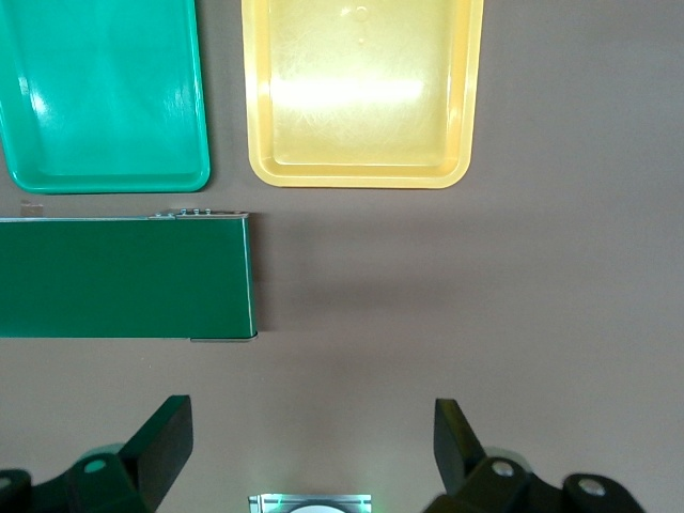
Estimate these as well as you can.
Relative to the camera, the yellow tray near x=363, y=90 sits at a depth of 496 mm.
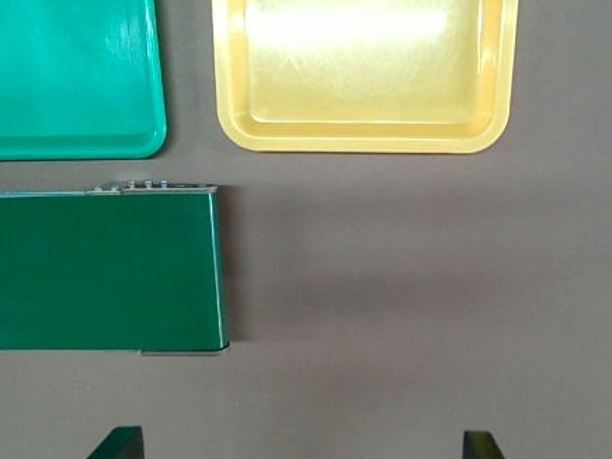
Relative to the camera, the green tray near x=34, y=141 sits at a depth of 550 mm.
